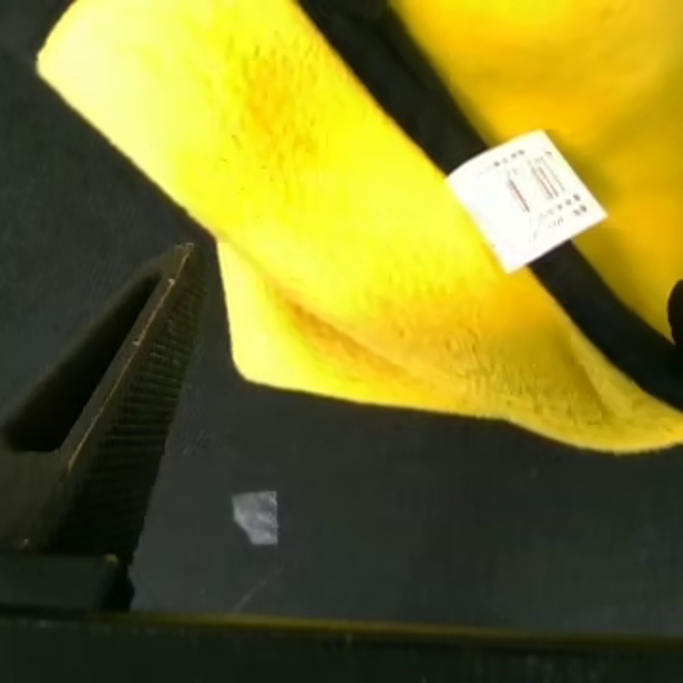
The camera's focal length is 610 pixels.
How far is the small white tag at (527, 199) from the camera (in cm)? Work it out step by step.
True size ≈ 2.7 cm
Edges: (494, 148), (556, 243)
Size in pixels = √((556 − 494)² + (243 − 148)²) = 113 px
Depth = focal length × true size ÷ size in pixels = 610 × 2.7 ÷ 113 = 14.6 cm
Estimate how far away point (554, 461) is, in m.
0.211
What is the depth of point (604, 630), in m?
0.253
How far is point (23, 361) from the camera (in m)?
0.208
